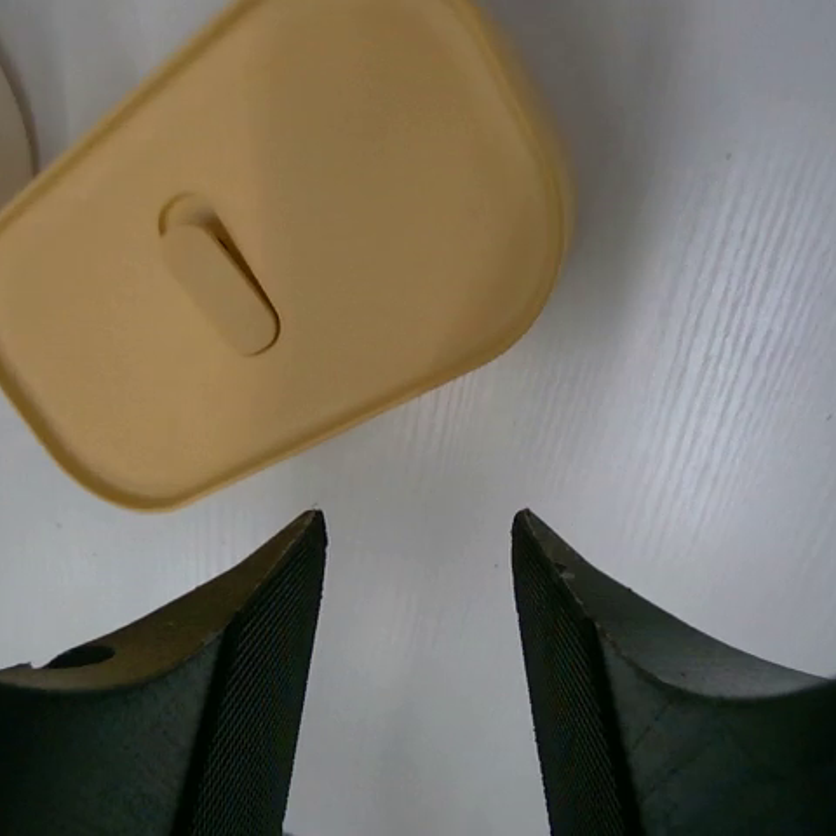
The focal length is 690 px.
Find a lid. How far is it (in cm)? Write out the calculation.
Location: (314, 225)
Opposite edges: (175, 60), (353, 424)
Span in the image = √((353 − 175)² + (424 − 60)²) = 405 px
True span ≈ 10.0 cm
Depth = focal length × true span / span in the image = 690 × 10.0 / 405 = 17.0 cm
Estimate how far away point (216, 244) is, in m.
0.177
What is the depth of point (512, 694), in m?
0.280
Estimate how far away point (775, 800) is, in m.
0.044
